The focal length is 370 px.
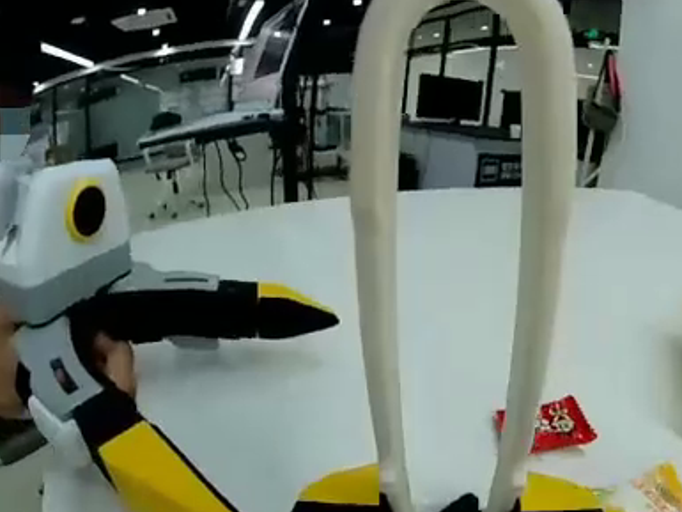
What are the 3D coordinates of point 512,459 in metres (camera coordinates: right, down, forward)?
(0.034, 0.043, 0.063)

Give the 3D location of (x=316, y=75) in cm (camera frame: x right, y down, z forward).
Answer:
(-23.2, -121.7, 233.9)

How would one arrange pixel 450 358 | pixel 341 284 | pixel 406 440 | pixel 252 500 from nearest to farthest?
pixel 252 500
pixel 406 440
pixel 450 358
pixel 341 284

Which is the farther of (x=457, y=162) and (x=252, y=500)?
(x=457, y=162)

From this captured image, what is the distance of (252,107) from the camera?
732 mm

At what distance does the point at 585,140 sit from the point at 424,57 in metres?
3.383

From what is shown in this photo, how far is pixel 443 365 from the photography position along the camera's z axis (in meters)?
0.209

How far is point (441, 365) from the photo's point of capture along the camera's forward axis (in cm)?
21.0

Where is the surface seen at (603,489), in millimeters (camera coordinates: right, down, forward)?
(109, 102, 109)

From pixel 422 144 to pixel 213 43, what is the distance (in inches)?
168.12

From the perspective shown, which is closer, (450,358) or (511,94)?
(450,358)

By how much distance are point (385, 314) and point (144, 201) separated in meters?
4.252

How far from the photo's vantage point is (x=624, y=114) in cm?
184.7

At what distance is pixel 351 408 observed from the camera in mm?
183

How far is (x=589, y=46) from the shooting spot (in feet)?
8.468

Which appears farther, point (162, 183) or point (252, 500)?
point (162, 183)

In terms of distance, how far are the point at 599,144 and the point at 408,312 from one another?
2626 mm

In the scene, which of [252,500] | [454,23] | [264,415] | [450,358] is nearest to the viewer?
[252,500]

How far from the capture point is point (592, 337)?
220 millimetres

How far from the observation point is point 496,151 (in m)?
2.003

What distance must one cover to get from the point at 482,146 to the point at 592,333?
1985 millimetres

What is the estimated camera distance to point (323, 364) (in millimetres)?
218

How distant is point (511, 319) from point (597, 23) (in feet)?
12.510
